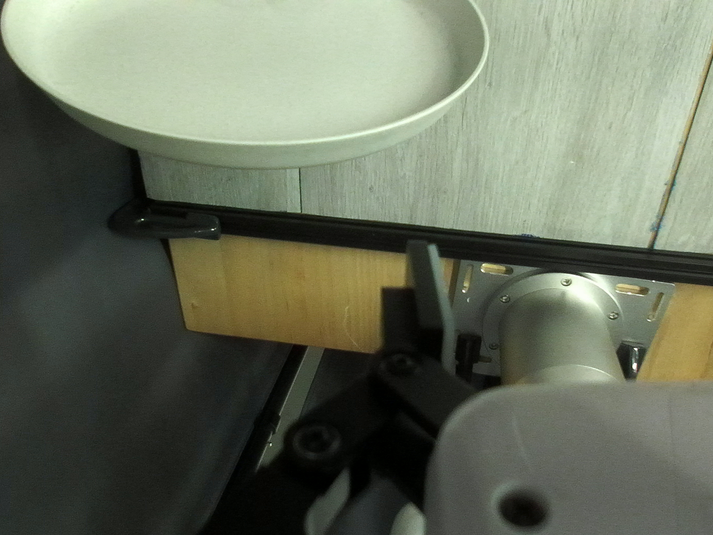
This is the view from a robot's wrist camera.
[request] Depth estimate for the spot at pixel (443, 255), please.
[reply] 19.0 inches
[request] Measured from the camera, is the spot at pixel (576, 312) farther than the spot at pixel (337, 250)?
[reply] no
[request] I'm wondering how far the spot at pixel (288, 206) is from the spot at pixel (576, 312).
[reply] 10.6 inches
[request] depth of the spot at pixel (534, 124)
[reply] 16.5 inches
[request] What distance separates the spot at pixel (288, 206) from the camera?
[reply] 19.8 inches
